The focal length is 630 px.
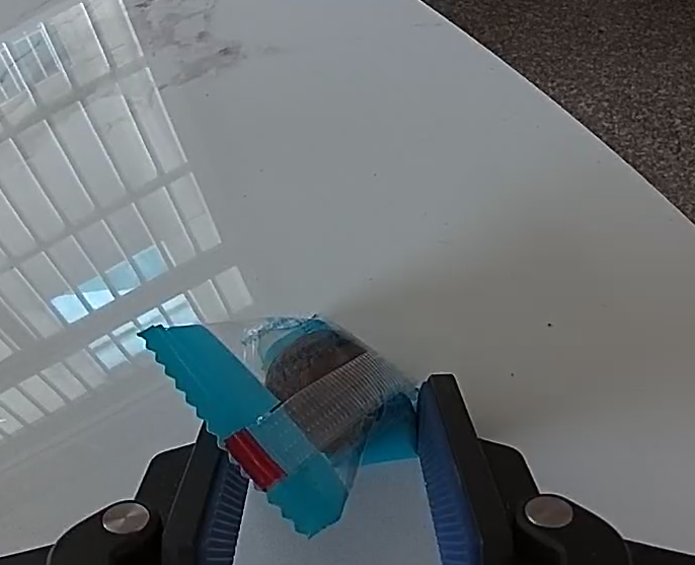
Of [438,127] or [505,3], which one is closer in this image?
[438,127]

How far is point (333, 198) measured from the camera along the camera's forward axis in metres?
0.17

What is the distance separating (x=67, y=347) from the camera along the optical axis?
0.15 m

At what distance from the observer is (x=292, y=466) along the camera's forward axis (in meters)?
0.09

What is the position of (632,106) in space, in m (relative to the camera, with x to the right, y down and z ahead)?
(0.559, -0.335, 1.090)

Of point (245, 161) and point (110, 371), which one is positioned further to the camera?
point (245, 161)

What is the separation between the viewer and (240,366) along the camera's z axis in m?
0.10

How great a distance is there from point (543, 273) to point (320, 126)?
0.09m

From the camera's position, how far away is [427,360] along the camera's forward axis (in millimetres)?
139

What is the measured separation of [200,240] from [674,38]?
1410mm

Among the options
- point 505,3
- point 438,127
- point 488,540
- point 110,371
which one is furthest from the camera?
point 505,3

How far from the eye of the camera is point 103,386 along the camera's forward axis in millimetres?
146

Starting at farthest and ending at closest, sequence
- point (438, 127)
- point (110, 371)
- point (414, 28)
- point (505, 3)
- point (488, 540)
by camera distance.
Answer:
point (505, 3) → point (414, 28) → point (438, 127) → point (110, 371) → point (488, 540)

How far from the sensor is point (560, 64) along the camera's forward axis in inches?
46.66

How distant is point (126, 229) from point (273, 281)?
0.05 metres

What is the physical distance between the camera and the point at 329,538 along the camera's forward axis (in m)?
0.12

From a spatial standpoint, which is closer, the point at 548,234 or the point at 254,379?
the point at 254,379

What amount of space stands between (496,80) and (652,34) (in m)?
1.31

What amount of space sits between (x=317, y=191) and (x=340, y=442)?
91 mm

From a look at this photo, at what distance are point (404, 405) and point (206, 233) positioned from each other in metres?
0.08

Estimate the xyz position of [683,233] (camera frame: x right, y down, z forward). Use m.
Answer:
(0.089, -0.012, 0.147)

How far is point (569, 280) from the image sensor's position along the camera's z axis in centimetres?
14.6

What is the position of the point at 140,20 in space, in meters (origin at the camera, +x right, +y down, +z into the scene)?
(-0.096, -0.119, 0.258)
